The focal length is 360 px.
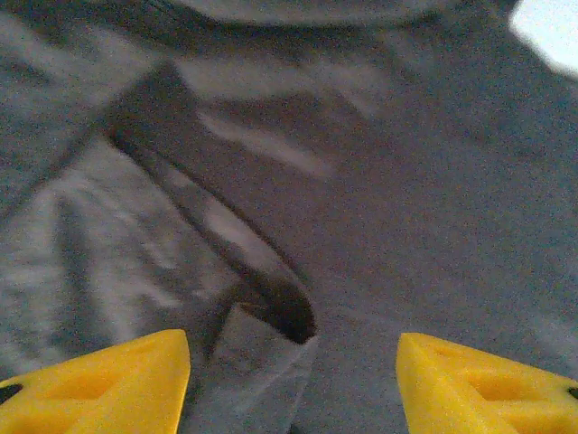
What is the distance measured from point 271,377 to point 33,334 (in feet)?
0.383

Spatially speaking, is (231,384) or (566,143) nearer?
(231,384)

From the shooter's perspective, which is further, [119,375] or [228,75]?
[228,75]

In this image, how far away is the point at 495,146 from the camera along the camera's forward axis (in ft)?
0.628

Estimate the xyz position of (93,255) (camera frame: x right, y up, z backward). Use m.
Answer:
(-0.094, -0.018, -0.172)

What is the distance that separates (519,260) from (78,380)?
0.210 meters

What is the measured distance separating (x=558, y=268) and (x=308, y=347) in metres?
0.146

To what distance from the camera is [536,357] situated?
7.74 inches

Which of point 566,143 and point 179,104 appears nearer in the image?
point 179,104

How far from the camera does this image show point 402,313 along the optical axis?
189mm

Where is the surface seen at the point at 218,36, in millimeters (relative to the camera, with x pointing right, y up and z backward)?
(-34, 90, -175)

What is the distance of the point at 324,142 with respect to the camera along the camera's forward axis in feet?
0.597

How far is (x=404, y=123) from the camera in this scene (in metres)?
0.186

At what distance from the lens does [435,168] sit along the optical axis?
18.8cm

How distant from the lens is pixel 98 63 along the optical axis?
17.0 centimetres

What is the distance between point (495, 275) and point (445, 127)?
8.5 cm

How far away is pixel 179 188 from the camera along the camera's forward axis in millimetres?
175

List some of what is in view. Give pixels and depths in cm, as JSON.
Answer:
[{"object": "t-shirt", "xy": [379, 208], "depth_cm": 18.6}]
